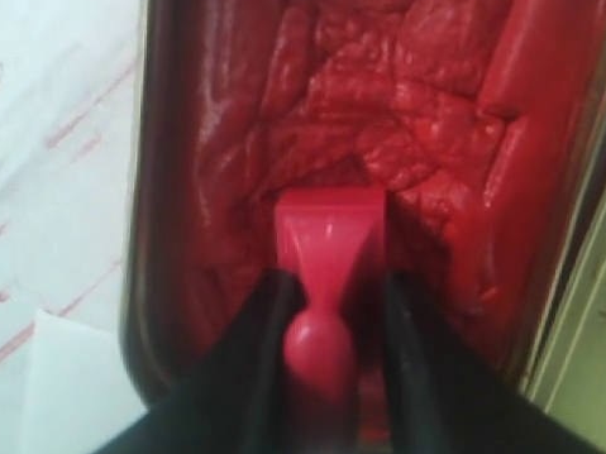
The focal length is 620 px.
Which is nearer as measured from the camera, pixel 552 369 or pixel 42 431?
pixel 552 369

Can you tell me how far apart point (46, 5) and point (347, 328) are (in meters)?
0.095

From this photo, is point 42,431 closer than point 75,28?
No

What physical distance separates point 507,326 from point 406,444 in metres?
0.074

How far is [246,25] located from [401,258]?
58 millimetres

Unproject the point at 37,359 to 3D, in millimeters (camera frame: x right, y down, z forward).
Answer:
(-68, 34, 168)

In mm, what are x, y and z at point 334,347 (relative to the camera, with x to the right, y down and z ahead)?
(5, 17, 92)

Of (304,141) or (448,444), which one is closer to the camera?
(448,444)

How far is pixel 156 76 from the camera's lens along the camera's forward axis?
4.91 inches

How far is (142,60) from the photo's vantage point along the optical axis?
0.412ft

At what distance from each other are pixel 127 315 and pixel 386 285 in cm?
6.2

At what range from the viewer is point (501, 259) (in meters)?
0.127

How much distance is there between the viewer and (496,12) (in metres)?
0.114

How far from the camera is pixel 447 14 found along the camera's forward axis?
4.57 inches

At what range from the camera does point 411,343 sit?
0.089 metres

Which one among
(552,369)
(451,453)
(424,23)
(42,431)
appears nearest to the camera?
(451,453)

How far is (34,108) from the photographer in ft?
0.469

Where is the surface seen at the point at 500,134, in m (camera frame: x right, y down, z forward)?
(0.039, -0.018, 0.121)

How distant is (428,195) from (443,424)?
0.066 meters

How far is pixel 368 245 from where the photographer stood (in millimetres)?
109

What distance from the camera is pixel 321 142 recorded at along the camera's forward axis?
0.425ft

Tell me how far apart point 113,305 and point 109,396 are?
27 mm

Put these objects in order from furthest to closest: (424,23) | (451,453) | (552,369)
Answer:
(552,369) → (424,23) → (451,453)
